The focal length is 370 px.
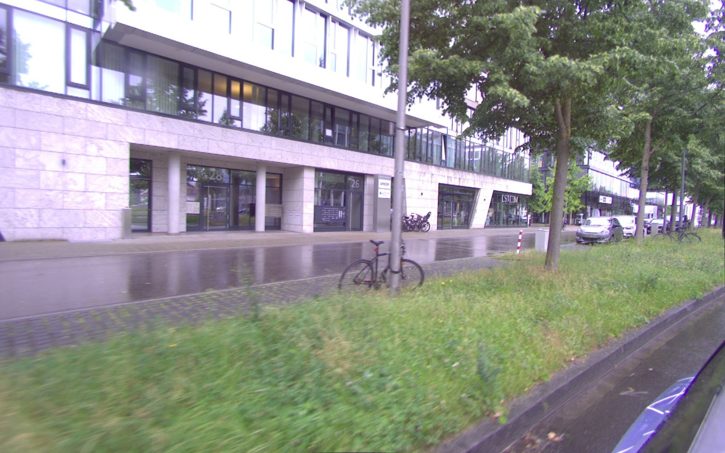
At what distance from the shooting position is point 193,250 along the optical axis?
11.6 meters

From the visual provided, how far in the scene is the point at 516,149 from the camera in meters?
9.75

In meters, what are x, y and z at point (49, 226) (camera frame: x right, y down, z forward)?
(-10.22, 0.15, 12.44)

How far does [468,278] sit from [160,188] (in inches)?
586

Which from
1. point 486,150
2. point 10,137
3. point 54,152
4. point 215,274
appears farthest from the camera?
point 486,150

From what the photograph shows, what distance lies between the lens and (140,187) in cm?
1806

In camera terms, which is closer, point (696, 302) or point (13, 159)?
point (696, 302)

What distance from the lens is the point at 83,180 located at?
13.0 m

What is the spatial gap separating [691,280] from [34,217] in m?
17.6

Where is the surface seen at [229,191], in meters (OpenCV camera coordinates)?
(-6.52, -1.52, 19.06)

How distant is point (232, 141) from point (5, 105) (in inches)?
290

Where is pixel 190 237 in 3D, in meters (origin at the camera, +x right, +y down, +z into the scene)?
(-6.67, 0.57, 14.92)

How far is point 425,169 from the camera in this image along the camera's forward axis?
26.5 metres

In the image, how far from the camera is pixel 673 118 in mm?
14674

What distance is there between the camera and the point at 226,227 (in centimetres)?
1903

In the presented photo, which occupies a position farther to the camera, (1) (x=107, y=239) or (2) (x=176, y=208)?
(2) (x=176, y=208)

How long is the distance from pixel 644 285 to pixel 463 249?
28.8 feet

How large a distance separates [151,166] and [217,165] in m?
2.94

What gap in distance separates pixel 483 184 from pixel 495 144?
14.3 ft

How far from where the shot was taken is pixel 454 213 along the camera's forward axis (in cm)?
3105

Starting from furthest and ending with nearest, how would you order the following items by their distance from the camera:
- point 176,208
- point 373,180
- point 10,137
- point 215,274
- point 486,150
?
point 486,150 → point 373,180 → point 176,208 → point 10,137 → point 215,274

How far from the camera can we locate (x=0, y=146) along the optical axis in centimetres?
1158
